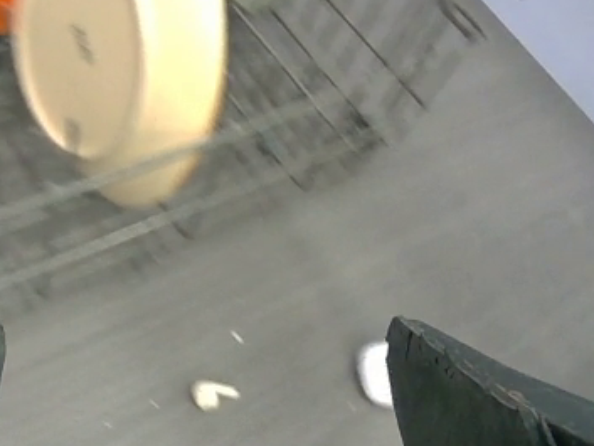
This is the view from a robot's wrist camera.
**Lateral offset, tool tip to the lid at pixel [79, 47]? (Unit: mm) No need to be exact. Return JSON. Count right as positive.**
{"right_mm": -72}

**In the approach direction, what's the distance between the fingertips and the lid at pixel [79, 47]? (Unit: mm) No need to be exact. Return JSON.**
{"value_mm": 265}

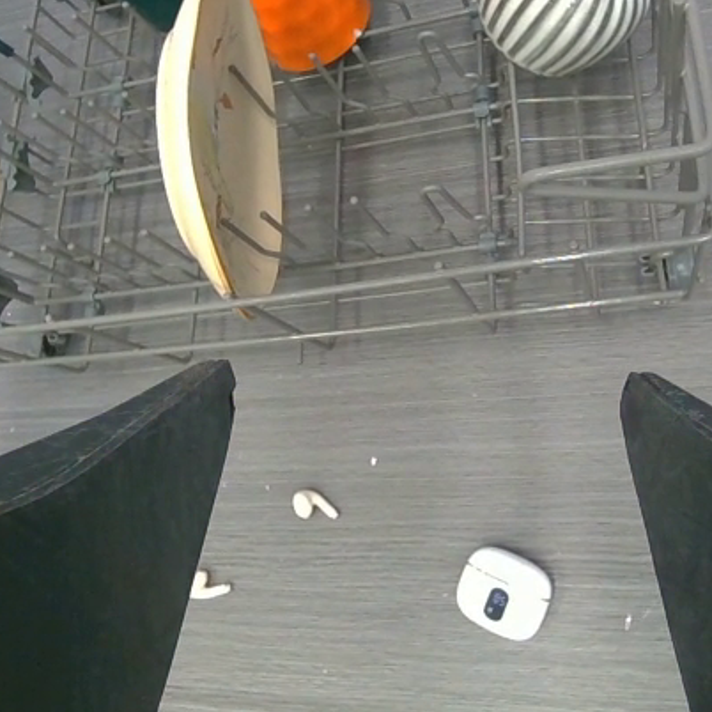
**Lateral offset, tool tip to the white charging case at pixel [502, 590]? (Unit: mm) No need to be exact. Return JSON. Use signs: + is right.**
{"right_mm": 41}

**In the approach direction, what's the distance between the fingertips and the white charging case at pixel [502, 590]? (Unit: mm) No need to be exact. Return JSON.**
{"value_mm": 50}

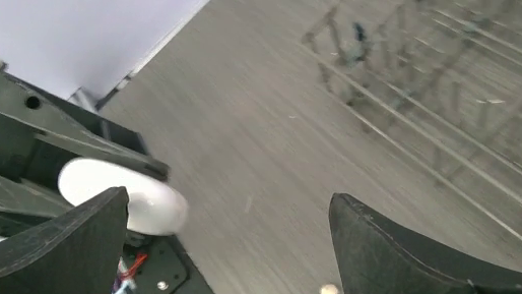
**Lateral offset, tool tip to the earbud at pixel [330, 292]? (Unit: mm) No need to be exact. Return JSON. Count right as positive.**
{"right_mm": 103}

**In the approach direction, what's the distance between the fingertips and the earbud at pixel [330, 292]? (Unit: mm) No need to be exact. Return JSON.**
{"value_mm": 73}

